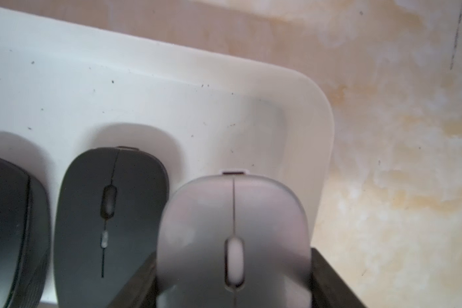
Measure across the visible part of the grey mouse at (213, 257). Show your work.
Physical span ≈ 5.0 cm
Endpoints: (156, 257), (310, 257)
Span in pixels = 310 − 156 = 154 px
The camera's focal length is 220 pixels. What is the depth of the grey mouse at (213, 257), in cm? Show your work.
Depth = focal length × physical span / span in pixels = 220 × 5.0 / 154 = 7.1 cm
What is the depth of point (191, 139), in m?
0.141
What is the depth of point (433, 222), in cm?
15.8
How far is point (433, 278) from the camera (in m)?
0.162
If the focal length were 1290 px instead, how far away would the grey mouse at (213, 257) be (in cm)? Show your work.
Depth = focal length × physical span / span in pixels = 1290 × 5.0 / 154 = 41.9 cm
